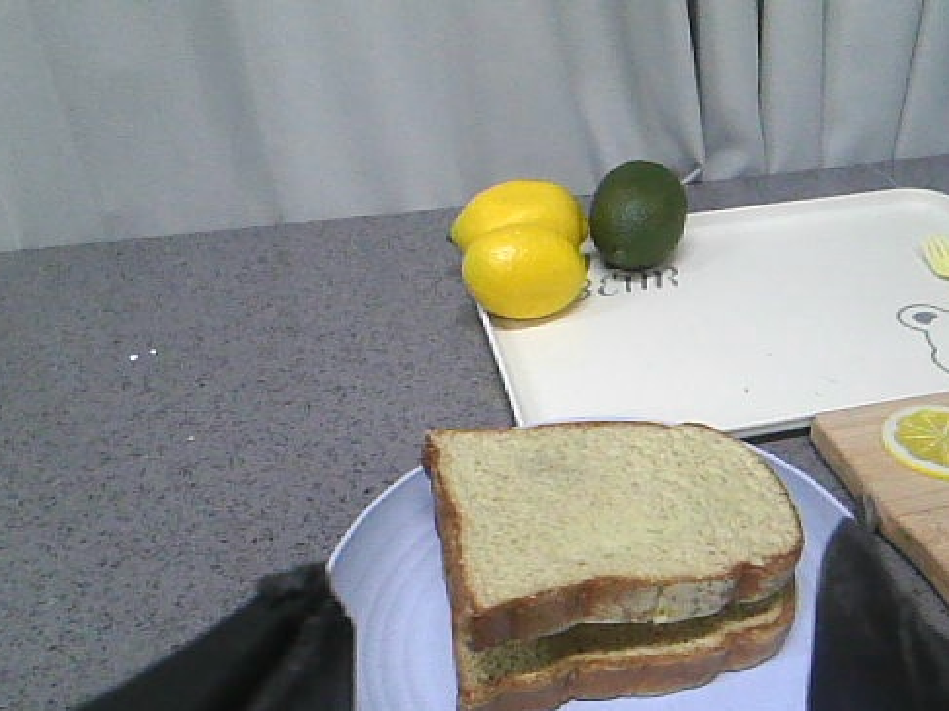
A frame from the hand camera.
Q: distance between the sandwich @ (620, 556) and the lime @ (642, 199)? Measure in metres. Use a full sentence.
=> As the crow flies, the sandwich @ (620, 556) to the lime @ (642, 199) is 0.344m.
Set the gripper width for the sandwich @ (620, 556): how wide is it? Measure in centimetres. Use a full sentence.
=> The span of the sandwich @ (620, 556) from edge to edge is 13.6cm.
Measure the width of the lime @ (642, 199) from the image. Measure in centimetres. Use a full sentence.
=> The lime @ (642, 199) has a width of 6.3cm.
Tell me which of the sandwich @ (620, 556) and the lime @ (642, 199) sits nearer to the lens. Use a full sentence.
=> Out of the sandwich @ (620, 556) and the lime @ (642, 199), closest to the camera is the sandwich.
